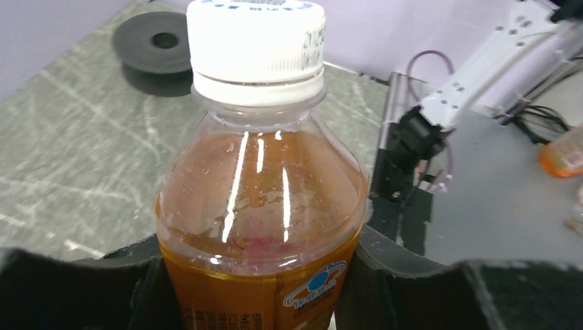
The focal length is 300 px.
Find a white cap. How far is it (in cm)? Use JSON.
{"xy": [256, 38], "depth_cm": 5.3}
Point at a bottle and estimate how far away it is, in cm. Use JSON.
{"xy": [562, 154], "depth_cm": 65.0}
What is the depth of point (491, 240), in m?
0.565
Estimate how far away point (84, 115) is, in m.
0.558
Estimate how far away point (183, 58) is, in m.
0.592
